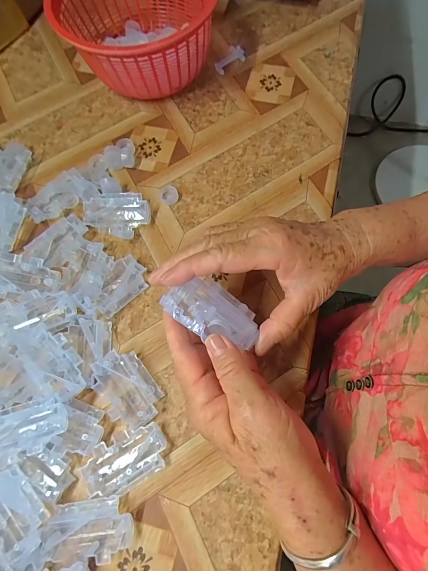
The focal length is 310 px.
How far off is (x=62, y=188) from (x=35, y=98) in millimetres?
167

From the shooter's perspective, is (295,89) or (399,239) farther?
(295,89)

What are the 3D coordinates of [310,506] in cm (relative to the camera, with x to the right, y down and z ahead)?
(5.8, 13.2, 17.1)

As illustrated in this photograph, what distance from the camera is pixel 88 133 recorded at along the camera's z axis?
16.77 inches

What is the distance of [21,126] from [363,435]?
524mm

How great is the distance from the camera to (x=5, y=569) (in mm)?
229

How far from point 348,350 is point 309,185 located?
0.613ft

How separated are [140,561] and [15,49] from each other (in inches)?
25.69

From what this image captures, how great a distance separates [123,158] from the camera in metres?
0.383

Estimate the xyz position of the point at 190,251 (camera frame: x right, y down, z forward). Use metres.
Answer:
(-0.016, -0.024, 0.239)

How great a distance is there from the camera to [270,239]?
22.2 cm

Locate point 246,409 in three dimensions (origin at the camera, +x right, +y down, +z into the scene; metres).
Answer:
(0.020, 0.073, 0.177)

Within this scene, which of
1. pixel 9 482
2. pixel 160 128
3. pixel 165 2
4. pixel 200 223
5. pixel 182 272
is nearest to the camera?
pixel 182 272

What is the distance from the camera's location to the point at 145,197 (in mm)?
374

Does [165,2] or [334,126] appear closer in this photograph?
[334,126]

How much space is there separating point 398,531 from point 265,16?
25.64 inches

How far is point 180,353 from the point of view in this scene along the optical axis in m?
0.222

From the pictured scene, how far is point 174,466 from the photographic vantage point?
25.9cm

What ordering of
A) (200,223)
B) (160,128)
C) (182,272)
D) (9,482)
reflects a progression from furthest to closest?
(160,128), (200,223), (9,482), (182,272)

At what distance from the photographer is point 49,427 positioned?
265 millimetres

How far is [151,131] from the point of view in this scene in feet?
1.366

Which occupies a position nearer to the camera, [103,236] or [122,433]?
[122,433]

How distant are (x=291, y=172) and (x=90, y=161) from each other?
235mm
